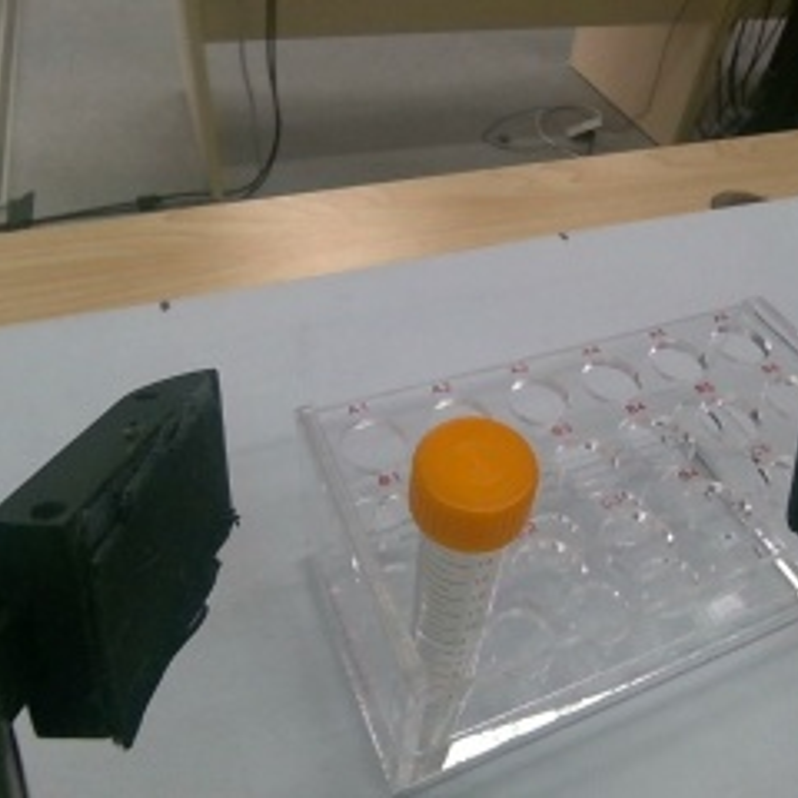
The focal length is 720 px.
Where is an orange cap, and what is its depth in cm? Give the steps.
Position in the image: (473, 467)
Edge pixels: (473, 420), (473, 553)
Apparent size = 553 - 420 = 133 px
Real size: about 2.2 cm
Depth = focal length * real size / apparent size = 720 * 2.2 / 133 = 11.9 cm
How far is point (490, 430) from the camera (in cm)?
12.2
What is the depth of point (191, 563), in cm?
8.5
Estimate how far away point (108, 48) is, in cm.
208.7
